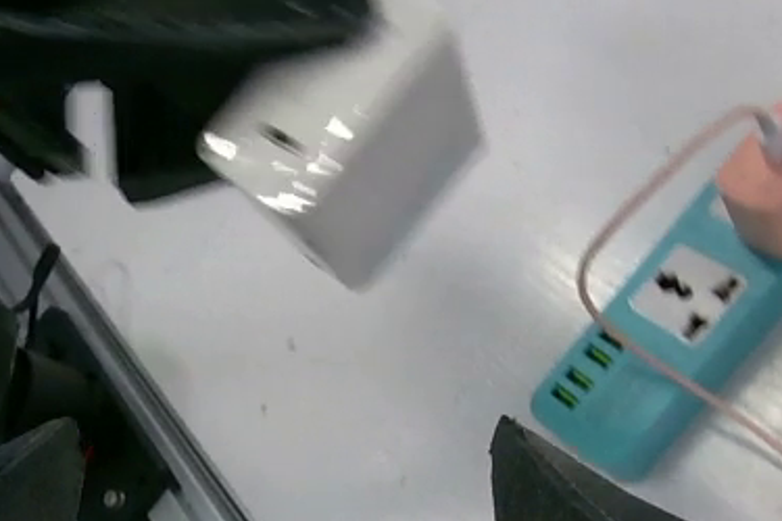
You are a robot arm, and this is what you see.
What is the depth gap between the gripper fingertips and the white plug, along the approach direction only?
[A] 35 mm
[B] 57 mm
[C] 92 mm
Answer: [B] 57 mm
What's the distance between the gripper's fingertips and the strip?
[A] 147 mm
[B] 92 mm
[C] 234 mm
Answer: [C] 234 mm
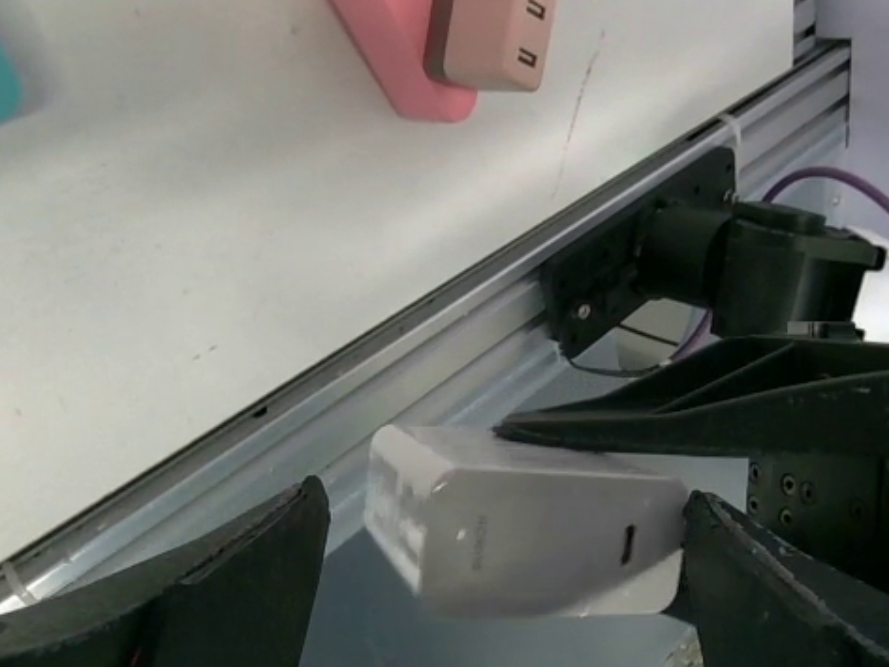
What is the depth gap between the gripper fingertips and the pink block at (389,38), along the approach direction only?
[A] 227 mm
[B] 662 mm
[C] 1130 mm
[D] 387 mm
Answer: [A] 227 mm
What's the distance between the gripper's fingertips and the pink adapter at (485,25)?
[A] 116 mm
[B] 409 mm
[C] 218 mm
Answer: [C] 218 mm
